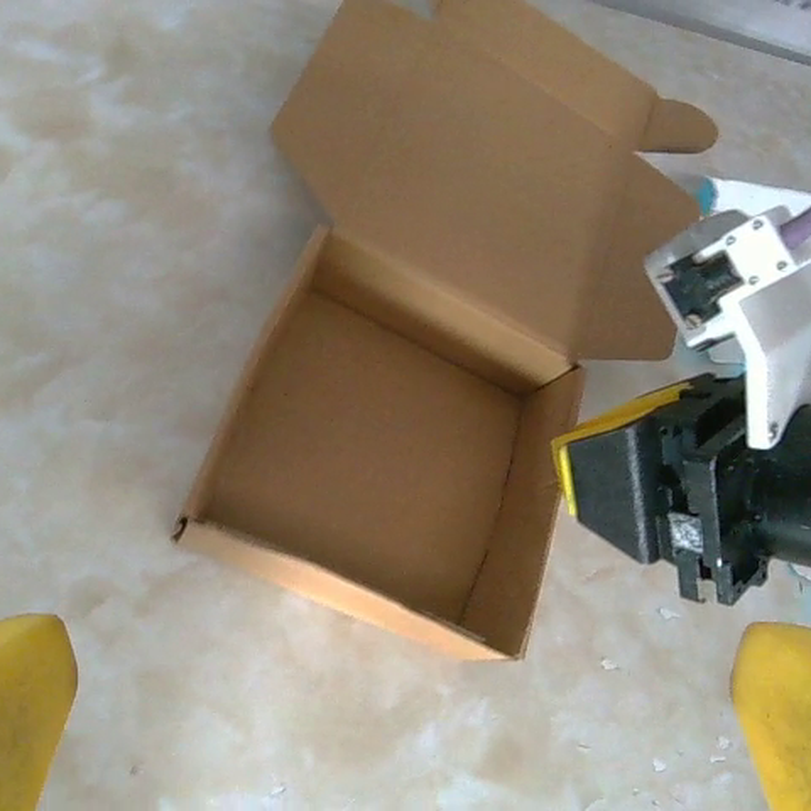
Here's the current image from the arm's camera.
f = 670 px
Should you shift left or right to be lined up with the brown cardboard box at pixel (375,458)?
Left.
gripper pushed 10 centimeters where it points... still short of the brown cardboard box at pixel (375,458)? Yes or no?
Yes.
